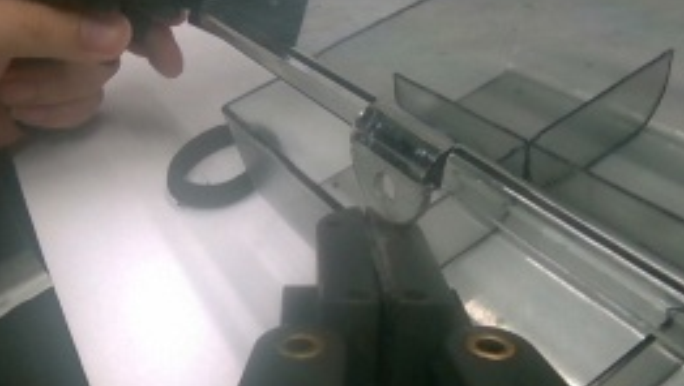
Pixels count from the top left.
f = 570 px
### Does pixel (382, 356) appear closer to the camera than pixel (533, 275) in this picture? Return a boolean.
true

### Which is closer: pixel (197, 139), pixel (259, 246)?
pixel (259, 246)

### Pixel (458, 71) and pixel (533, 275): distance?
about 4 inches

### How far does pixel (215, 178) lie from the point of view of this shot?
about 9 inches

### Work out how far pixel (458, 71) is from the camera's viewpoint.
about 9 inches

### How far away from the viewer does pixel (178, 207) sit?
about 8 inches

